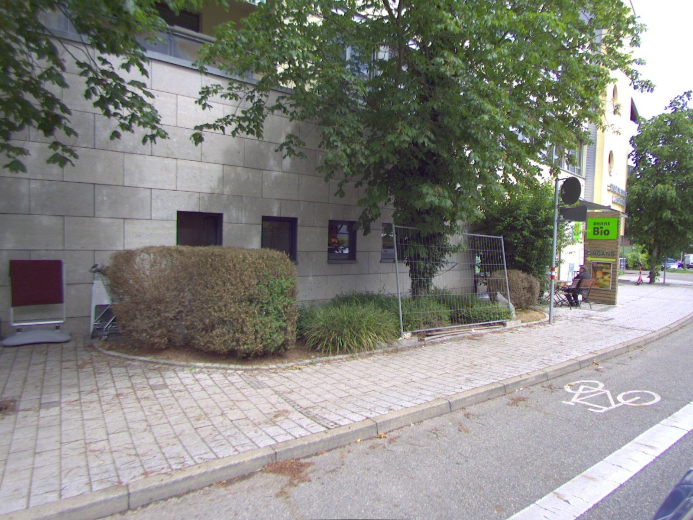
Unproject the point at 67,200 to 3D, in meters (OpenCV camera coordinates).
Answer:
(-4.21, -0.86, 6.62)

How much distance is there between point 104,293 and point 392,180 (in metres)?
5.29

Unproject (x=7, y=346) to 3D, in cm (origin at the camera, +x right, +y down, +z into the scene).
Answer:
(-456, 112, 595)

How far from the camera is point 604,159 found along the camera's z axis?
66.4 ft

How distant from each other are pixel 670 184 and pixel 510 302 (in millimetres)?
18601

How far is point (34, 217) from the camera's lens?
6.45 m

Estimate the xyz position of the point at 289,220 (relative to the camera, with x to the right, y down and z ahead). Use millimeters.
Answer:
(-1160, -785, 8842)

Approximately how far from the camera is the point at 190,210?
7.73m

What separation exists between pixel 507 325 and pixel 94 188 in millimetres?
7933

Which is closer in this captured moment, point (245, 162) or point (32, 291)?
point (32, 291)

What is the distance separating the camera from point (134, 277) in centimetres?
547

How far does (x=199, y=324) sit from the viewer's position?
5.69 m

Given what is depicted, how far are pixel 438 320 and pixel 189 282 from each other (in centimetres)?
442

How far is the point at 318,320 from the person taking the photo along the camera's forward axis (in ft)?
22.1

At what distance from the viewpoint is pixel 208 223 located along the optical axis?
8675 mm

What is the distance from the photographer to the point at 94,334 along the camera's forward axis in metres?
6.63

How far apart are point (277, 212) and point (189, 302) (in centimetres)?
322

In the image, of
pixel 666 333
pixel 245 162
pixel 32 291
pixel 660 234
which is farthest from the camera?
pixel 660 234

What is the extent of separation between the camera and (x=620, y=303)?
44.6 feet

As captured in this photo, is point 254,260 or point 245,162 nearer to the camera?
point 254,260

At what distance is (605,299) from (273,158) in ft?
38.6

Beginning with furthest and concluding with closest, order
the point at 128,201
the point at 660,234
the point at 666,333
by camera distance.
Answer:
the point at 660,234
the point at 666,333
the point at 128,201

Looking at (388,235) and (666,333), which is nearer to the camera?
(388,235)
